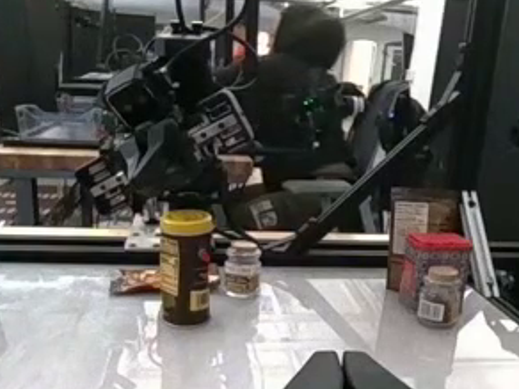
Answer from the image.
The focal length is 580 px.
The yellow-lidded jar at 187,224 measures 1.8 in across.
The longest side of the yellow-lidded jar at 187,224 is approximately 4.4 in.
From the viewpoint of this photo, the yellow-lidded jar at 187,224 is 21.1 in away.
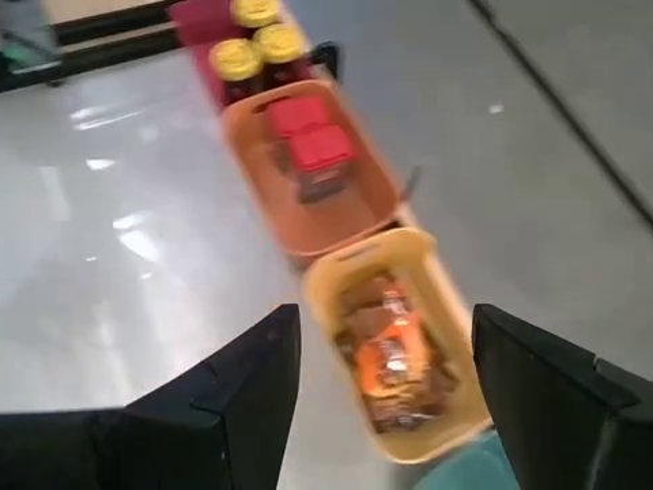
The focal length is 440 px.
From the viewpoint of this photo, the small jar at 234,56 is 19.2 in away.
